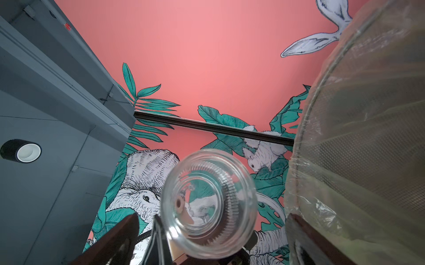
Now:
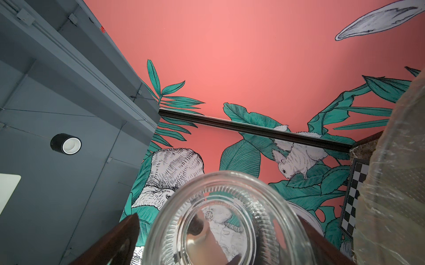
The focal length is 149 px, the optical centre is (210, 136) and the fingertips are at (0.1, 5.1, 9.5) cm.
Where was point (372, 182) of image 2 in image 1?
[295, 156]
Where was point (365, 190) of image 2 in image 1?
[291, 162]
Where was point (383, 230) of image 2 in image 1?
[299, 185]
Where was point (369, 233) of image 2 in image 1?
[291, 189]
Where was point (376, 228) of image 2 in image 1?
[296, 185]
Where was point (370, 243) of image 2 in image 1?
[292, 195]
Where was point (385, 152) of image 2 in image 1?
[301, 135]
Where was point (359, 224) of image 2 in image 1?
[287, 185]
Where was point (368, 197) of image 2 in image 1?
[292, 166]
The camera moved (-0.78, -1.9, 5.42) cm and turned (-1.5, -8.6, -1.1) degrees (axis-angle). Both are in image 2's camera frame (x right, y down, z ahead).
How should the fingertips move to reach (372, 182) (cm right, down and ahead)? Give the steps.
In image 1: (295, 156)
Lens distortion: small
Without the rotation = (295, 156) rotated by (1.5, 8.6, 1.1) degrees = (327, 156)
Parallax in x = 327 - 372 = -45 px
Pixels from centre = 327 - 210 = 117 px
Depth = (focal length * move right - pixels from centre * move ahead) / parallax = (149 * (-0.78) - 117 * 5.42) / (-45) = (-116.22 - 634.14) / (-45) = -750.36 / (-45) = 16.7 cm
Right of the camera ≈ 18.3 cm
Down from the camera ≈ 4.9 cm
From the fingertips = (right, down, depth) - fingertips = (18.3, 4.9, 16.7) - (0.1, 5.1, 9.5) = (18.2, -0.2, 7.2) cm
Between the fingers? no
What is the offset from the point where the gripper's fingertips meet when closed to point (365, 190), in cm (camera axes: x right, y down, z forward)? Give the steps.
In image 1: (291, 162)
Lens distortion: small
Without the rotation = (291, 162) rotated by (1.5, 8.6, 1.1) degrees = (322, 162)
Parallax in x = 322 - 365 = -43 px
Pixels from centre = 322 - 210 = 112 px
Depth = (focal length * move right - pixels from centre * move ahead) / parallax = (149 * (-0.78) - 112 * 5.42) / (-43) = (-116.22 - 607.04) / (-43) = -723.26 / (-43) = 16.8 cm
Right of the camera ≈ 17.5 cm
Down from the camera ≈ 5.7 cm
From the fingertips = (right, down, depth) - fingertips = (17.5, 5.7, 16.8) - (0.1, 5.1, 9.5) = (17.4, 0.6, 7.3) cm
Between the fingers? no
